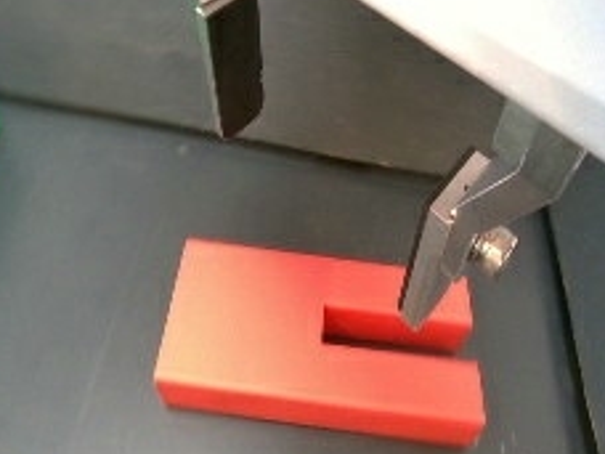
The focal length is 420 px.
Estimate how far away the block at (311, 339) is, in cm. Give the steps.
Actual size ≈ 14.7 cm
Opposite edges: (167, 320), (472, 362)
Size in the image = √((472 − 167)² + (362 − 320)²) = 308 px
Distance from the camera = focal length × actual size / size in the image = 420 × 14.7 / 308 = 20.0 cm
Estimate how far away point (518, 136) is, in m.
0.10
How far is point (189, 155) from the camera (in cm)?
28.5
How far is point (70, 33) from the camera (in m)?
0.28
